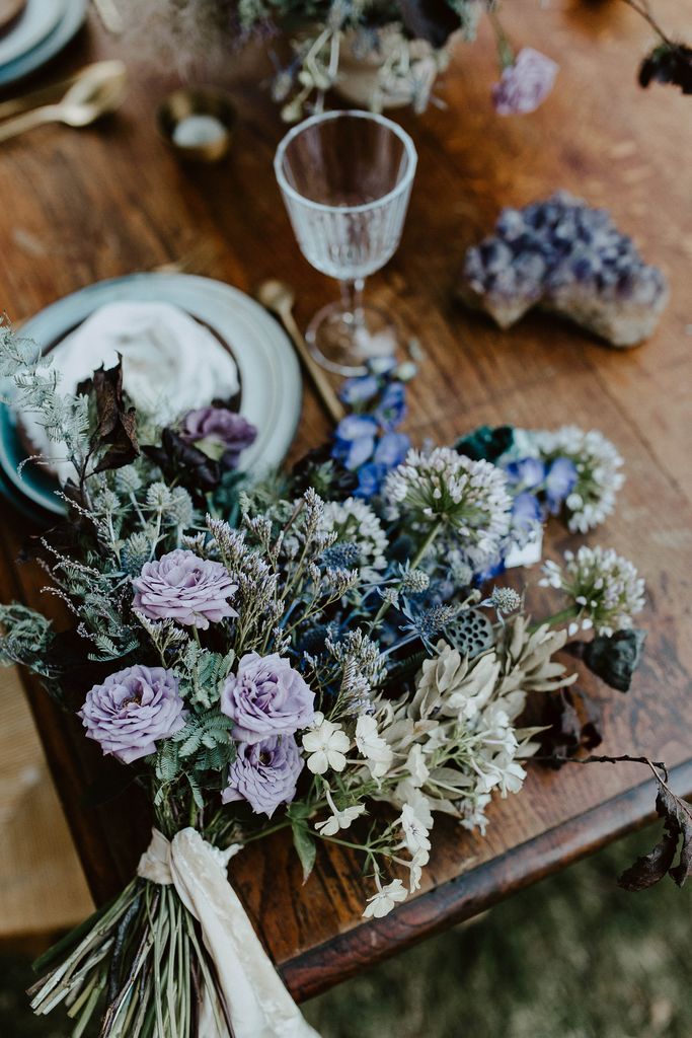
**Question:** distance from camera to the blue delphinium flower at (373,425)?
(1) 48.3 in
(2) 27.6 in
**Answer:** (2)

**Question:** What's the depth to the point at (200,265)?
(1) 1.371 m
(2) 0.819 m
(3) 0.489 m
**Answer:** (2)

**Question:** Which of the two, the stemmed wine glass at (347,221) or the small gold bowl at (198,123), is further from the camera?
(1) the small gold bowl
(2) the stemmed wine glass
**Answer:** (1)

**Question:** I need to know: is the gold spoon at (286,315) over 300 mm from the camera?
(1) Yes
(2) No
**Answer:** (1)

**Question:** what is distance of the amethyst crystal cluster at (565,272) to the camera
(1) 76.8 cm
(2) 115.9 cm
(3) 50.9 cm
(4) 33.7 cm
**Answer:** (1)

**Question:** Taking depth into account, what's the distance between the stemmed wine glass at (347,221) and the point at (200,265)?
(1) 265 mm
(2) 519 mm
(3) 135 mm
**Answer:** (3)

